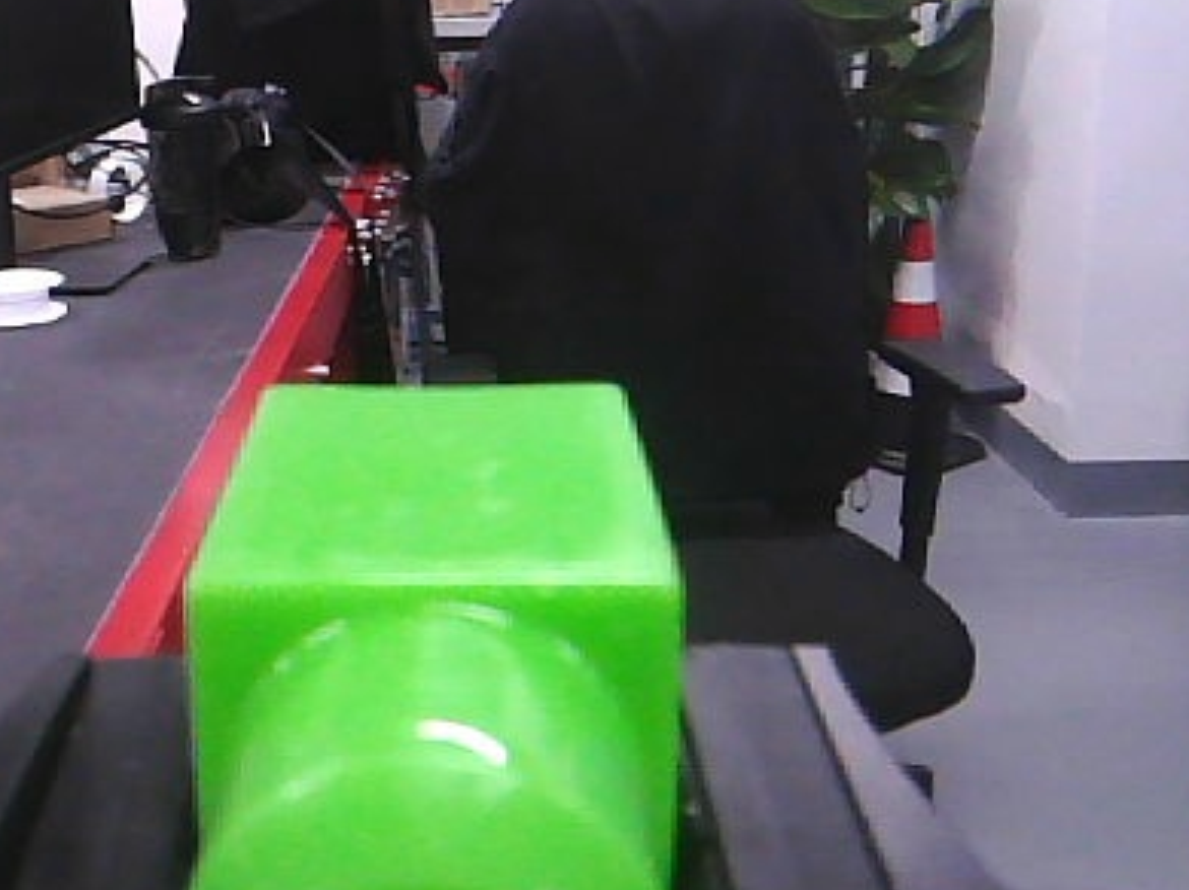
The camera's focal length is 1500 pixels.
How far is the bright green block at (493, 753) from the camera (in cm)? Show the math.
Real size: about 2.9 cm
Edge pixels: (192, 747), (680, 758)
Apparent size = sqrt((680 - 192)^2 + (758 - 747)^2) = 488 px
Depth = focal length * real size / apparent size = 1500 * 2.9 / 488 = 8.9 cm
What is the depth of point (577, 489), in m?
0.100
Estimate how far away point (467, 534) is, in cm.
9.4
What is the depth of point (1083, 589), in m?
2.685
